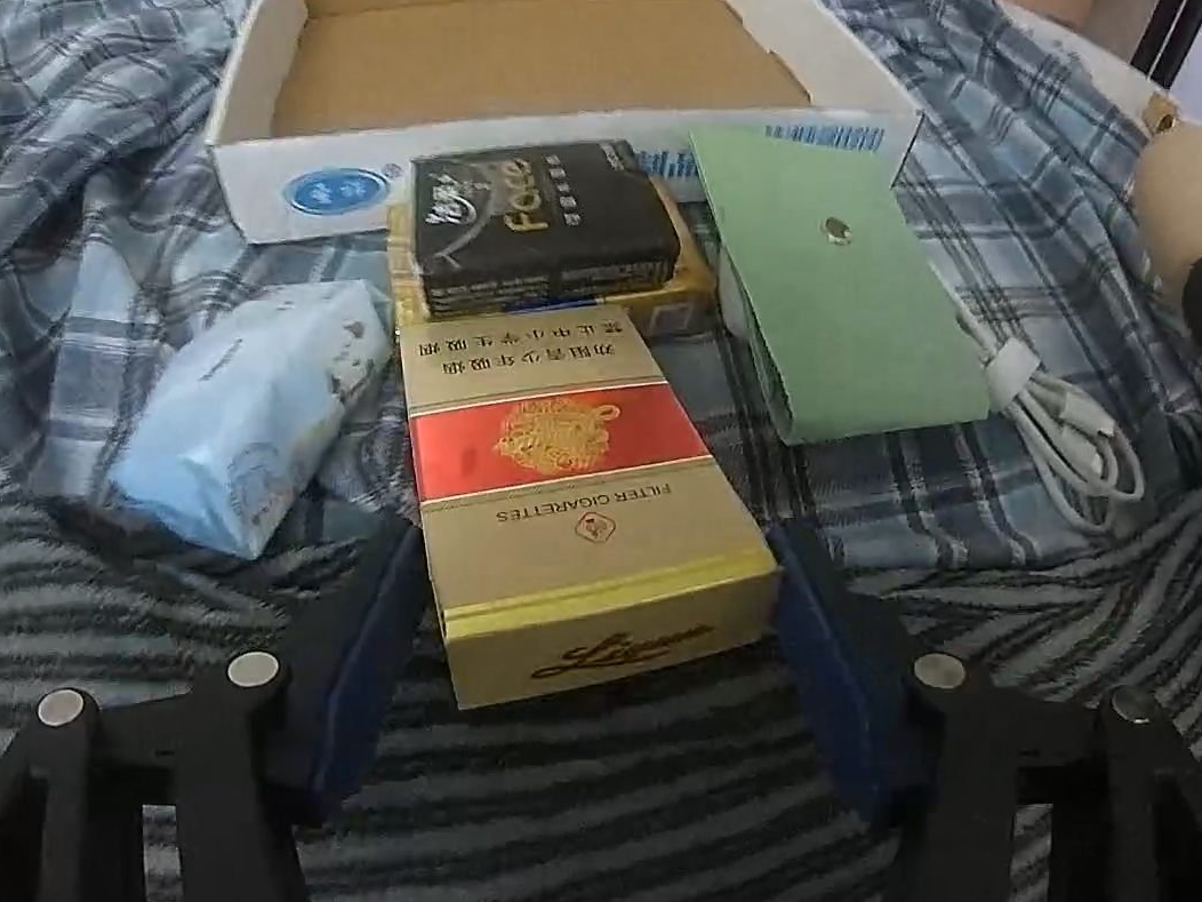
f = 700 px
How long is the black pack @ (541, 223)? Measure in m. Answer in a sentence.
In real life, the black pack @ (541, 223) is about 0.065 m long.

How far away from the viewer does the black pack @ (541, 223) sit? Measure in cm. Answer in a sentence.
In camera coordinates, the black pack @ (541, 223) has a depth of 16.7 cm.

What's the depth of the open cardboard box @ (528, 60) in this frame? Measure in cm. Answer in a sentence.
The open cardboard box @ (528, 60) has a depth from the camera of 29.4 cm.

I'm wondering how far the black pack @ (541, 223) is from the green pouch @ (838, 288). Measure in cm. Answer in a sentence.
The Euclidean distance from the green pouch @ (838, 288) to the black pack @ (541, 223) measures 7.7 cm.

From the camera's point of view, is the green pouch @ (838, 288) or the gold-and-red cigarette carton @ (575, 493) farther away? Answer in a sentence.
Checking the gold-and-red cigarette carton @ (575, 493) against the green pouch @ (838, 288), the farther from the camera turns out to be the green pouch.

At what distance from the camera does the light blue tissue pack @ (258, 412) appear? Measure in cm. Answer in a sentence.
From the viewpoint of this photo, the light blue tissue pack @ (258, 412) is 13.4 cm away.

